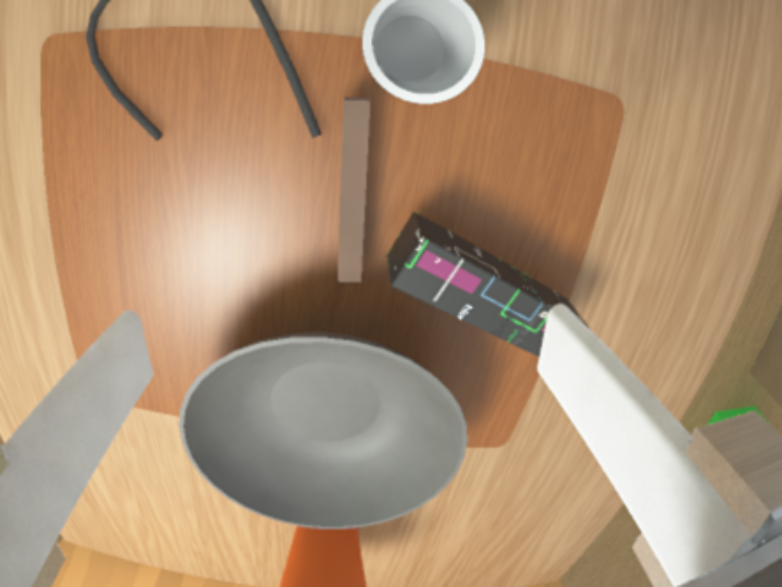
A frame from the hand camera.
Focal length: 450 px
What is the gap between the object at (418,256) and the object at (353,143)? 0.014 metres
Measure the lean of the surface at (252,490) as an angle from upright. 29 degrees
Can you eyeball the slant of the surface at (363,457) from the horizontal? 36 degrees
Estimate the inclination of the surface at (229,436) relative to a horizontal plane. 47 degrees
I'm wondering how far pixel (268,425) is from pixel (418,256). 0.180 metres
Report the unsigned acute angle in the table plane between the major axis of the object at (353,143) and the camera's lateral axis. 85 degrees
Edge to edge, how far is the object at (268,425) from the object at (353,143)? 0.028 metres
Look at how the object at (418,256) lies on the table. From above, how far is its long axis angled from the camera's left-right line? 30 degrees
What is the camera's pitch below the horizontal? 61 degrees
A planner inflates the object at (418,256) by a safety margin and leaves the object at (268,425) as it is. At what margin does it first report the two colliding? 0.030 metres
